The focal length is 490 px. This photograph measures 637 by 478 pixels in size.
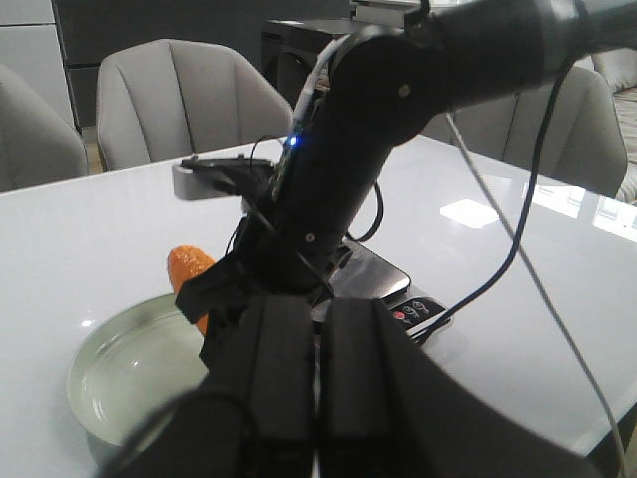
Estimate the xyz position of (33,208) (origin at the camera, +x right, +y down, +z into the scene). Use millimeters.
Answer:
(-433, -47, 750)

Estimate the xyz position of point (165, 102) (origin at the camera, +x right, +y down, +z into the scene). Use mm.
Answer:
(-382, -341, 1215)

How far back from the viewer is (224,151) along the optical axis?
3.268 ft

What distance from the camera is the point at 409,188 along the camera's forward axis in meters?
0.850

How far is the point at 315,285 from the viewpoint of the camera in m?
0.335

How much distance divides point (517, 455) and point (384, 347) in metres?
0.031

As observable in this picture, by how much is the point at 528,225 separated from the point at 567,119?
484 millimetres

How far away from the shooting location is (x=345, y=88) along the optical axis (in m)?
0.266

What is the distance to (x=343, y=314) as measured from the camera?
10.5cm

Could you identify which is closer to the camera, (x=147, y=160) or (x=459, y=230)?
(x=459, y=230)

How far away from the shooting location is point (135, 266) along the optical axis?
2.028ft

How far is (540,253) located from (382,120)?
1.600 feet

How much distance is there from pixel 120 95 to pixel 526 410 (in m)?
1.051

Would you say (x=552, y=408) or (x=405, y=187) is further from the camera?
(x=405, y=187)

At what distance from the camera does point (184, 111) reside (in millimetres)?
1256

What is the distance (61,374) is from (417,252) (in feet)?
1.429

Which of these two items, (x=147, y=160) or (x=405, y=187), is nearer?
(x=405, y=187)

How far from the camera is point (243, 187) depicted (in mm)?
334

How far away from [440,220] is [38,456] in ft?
1.887

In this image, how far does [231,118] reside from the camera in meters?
1.286

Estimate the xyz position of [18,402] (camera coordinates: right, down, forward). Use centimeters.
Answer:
(-25.3, 13.8, 42.3)

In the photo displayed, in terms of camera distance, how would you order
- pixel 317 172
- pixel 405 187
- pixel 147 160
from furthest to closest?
pixel 147 160 > pixel 405 187 > pixel 317 172

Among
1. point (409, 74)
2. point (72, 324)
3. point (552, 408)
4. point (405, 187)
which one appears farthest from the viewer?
point (405, 187)
